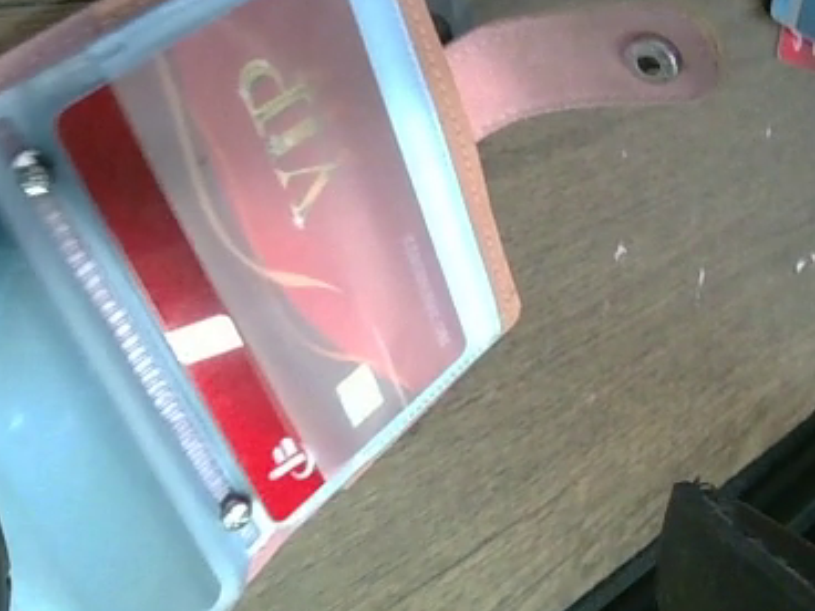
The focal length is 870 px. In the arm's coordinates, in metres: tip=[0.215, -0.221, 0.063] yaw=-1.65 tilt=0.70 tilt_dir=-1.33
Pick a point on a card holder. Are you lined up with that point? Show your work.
Card holder: at (138, 286)
Going straight down, the gripper lands at: (140, 406)
Gap right in the picture ≈ 0.002 m
Gap up in the picture ≈ 0.018 m
Picture right, in the arm's axes = (cos(yaw), sin(yaw)) = (cos(-1.65), sin(-1.65)) = (-0.079, -0.997)
Picture up, in the arm's axes = (-sin(yaw), cos(yaw)) = (0.997, -0.079)
Move = gap right × picture right + gap up × picture up = 0.002 × (-0.079, -0.997) + 0.018 × (0.997, -0.079) = (0.018, -0.003) m
Goal = tip + move = (0.215, -0.221) + (0.018, -0.003) = (0.233, -0.224) m
Length of the move = √(0.018² + (-0.003)²) = 0.018 m
Lined up (within 0.02 m)? 0.018 < 0.02, so yes
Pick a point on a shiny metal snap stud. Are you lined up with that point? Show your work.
Shiny metal snap stud: at (652, 54)
Going straight down, the gripper lands at: (140, 406)
Gap right in the picture ≈ 0.088 m
Gap up in the picture ≈ 0.049 m
Picture right, in the arm's axes = (cos(yaw), sin(yaw)) = (cos(-1.65), sin(-1.65)) = (-0.079, -0.997)
Picture up, in the arm's axes = (-sin(yaw), cos(yaw)) = (0.997, -0.079)
Move = gap right × picture right + gap up × picture up = 0.088 × (-0.079, -0.997) + 0.049 × (0.997, -0.079) = (0.042, -0.092) m
Goal = tip + move = (0.215, -0.221) + (0.042, -0.092) = (0.257, -0.313) m
Length of the move = √(0.042² + (-0.092)²) = 0.101 m
Lined up (within 0.02 m)? 0.101 ≥ 0.02, so no
